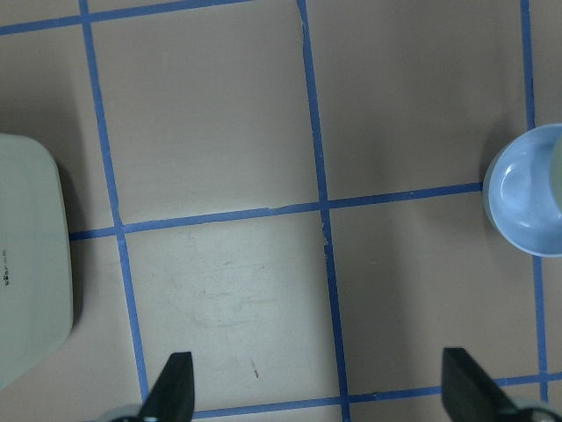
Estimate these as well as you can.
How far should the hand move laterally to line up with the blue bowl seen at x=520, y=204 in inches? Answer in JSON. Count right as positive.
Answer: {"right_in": 10.1}
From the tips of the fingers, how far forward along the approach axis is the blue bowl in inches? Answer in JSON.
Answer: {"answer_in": 12.4}
